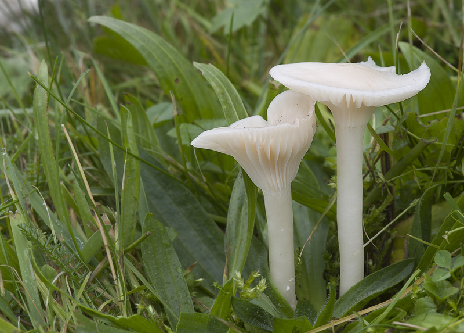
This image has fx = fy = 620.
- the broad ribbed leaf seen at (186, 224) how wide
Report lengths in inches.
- Around 0.6in, I'd say.
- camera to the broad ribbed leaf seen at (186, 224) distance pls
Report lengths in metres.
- Estimated at 0.196m.
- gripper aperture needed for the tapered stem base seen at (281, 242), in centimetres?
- Just about 0.6cm.
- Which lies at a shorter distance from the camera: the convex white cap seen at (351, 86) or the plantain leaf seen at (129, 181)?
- It's the convex white cap.
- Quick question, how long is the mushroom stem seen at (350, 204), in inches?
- I make the mushroom stem seen at (350, 204) about 1.7in.
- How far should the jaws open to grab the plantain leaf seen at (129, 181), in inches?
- The plantain leaf seen at (129, 181): about 0.2in.
